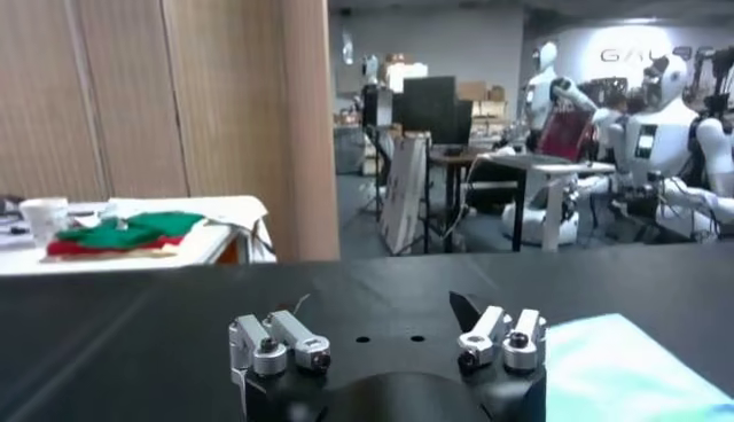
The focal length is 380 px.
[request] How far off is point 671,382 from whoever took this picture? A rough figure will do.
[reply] 0.31 metres.
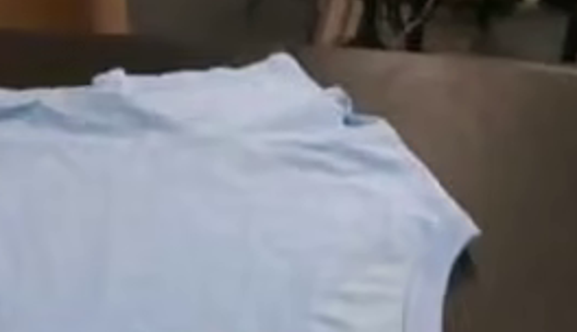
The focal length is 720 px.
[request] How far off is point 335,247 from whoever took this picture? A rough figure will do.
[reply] 0.37 metres.
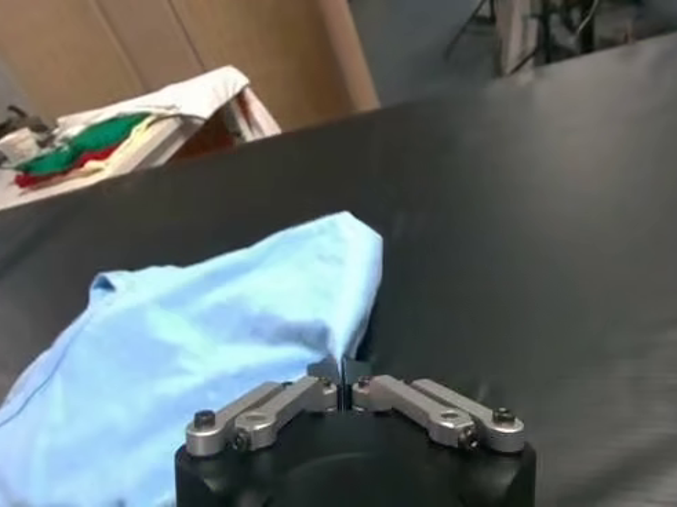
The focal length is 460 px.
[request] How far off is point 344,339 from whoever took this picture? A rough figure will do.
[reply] 0.25 metres.
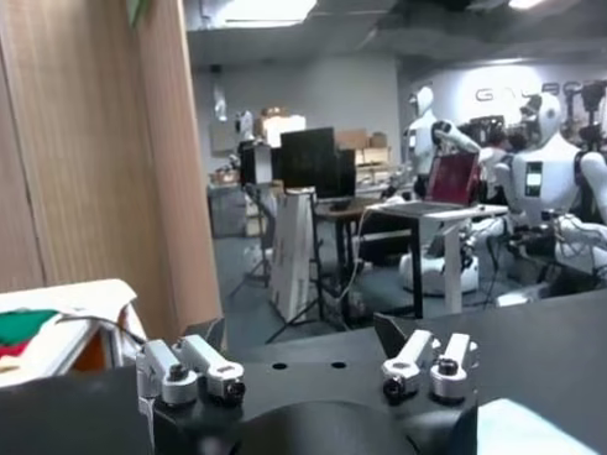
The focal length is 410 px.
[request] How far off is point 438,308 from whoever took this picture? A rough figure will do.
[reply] 2.79 metres.
